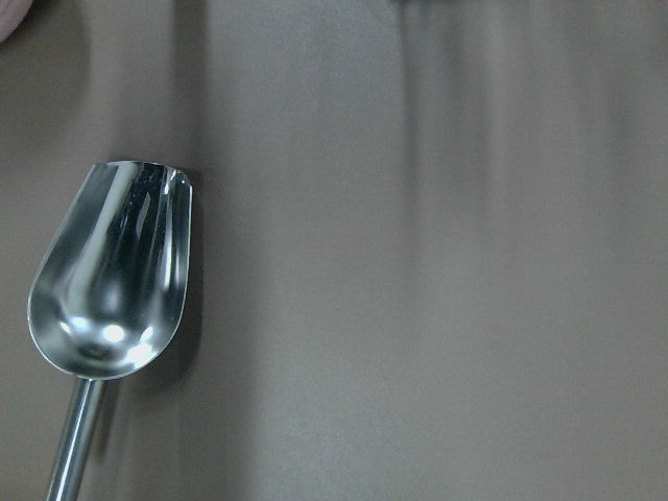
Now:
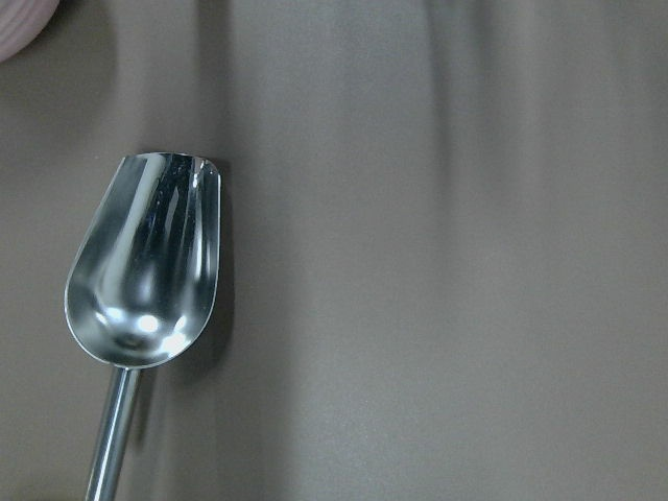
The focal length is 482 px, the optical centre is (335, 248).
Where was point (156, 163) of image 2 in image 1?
[127, 171]
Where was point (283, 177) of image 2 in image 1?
[255, 190]
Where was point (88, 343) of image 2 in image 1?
[51, 353]
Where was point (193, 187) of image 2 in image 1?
[164, 196]
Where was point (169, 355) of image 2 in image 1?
[135, 366]
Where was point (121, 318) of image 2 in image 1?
[86, 328]
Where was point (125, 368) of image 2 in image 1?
[89, 380]
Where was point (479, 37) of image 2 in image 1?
[450, 61]
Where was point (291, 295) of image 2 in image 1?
[260, 307]
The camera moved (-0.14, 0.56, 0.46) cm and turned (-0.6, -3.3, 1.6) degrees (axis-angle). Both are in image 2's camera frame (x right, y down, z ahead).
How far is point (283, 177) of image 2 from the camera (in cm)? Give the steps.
Match in image 1: (255, 190)
Lens distortion: small
Without the rotation = (255, 190) rotated by (0.6, 3.3, -1.6) degrees = (282, 187)
Shift in y = 187 - 177 = 10 px
Pixels from centre = 187 - 248 = -61 px
Depth = (focal length × move down - pixels from centre × move ahead) / shift = (482 × 0.56 - (-61) × 0.46) / 10 = (269.92 - (-28.06)) / 10 = 297.98 / 10 = 29.8 cm
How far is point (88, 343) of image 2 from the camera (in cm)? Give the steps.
Match in image 1: (51, 353)
Lens distortion: small
Without the rotation = (51, 353) rotated by (0.6, 3.3, -1.6) degrees = (91, 352)
Shift in y = 352 - 343 = 9 px, too small to triangulate
Estimated depth ≈ 26.4 cm
